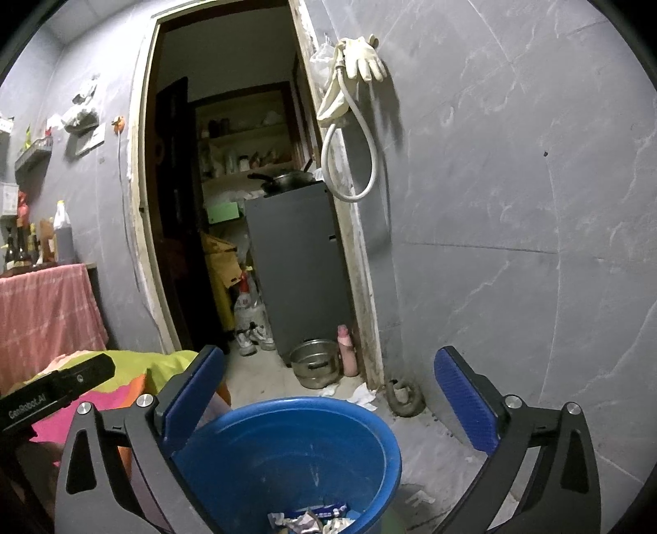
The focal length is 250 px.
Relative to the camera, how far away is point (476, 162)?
36.1 cm

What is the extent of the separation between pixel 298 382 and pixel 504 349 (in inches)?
35.21

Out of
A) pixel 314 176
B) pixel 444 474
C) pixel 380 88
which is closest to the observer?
pixel 444 474

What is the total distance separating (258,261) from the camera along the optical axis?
1095mm

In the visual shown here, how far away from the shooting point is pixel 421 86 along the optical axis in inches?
16.33

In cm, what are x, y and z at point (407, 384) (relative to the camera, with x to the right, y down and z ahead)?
(30.1, 40.5, 82.9)

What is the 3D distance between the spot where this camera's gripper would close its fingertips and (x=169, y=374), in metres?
0.250

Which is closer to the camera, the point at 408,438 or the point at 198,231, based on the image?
the point at 408,438

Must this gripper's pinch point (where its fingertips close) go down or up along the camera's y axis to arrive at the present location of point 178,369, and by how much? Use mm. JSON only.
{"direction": "down", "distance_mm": 91}

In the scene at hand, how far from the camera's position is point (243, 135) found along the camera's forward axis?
1.822 metres

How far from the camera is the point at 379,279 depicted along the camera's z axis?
83.0cm

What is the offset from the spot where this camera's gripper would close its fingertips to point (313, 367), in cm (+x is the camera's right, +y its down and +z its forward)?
(-5.1, 34.2, 84.1)

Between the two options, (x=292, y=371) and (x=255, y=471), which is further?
(x=292, y=371)

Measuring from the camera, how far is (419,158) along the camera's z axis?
20.89 inches

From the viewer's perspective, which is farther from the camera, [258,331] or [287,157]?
[287,157]

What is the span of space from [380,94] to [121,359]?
2.910 ft

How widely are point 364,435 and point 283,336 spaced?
930mm

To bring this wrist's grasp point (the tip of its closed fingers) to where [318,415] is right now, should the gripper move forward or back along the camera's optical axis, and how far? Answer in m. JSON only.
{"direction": "forward", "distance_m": 0.195}

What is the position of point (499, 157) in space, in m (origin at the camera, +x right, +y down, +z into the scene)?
(0.280, -0.187, 0.303)

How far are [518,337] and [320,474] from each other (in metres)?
0.417

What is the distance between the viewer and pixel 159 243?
0.772 meters

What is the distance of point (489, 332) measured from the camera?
42.0 cm

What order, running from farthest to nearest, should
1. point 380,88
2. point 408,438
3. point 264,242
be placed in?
point 264,242, point 408,438, point 380,88

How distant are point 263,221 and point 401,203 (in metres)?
0.638

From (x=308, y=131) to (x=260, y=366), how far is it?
1.645 meters

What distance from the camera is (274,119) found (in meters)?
1.829

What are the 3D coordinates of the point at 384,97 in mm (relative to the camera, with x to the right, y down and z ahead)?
(166, -496, 574)
